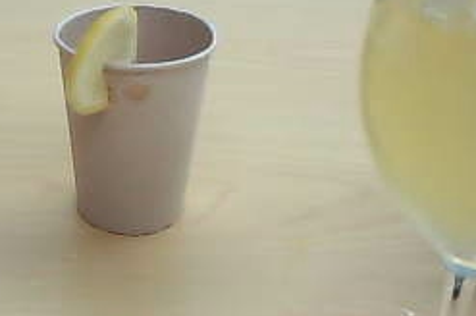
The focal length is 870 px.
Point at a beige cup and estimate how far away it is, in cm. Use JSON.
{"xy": [130, 147], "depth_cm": 38.7}
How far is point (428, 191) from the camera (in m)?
0.225
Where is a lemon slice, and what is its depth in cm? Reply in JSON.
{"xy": [108, 41], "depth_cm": 35.9}
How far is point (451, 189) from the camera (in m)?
0.220
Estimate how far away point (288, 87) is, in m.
0.573
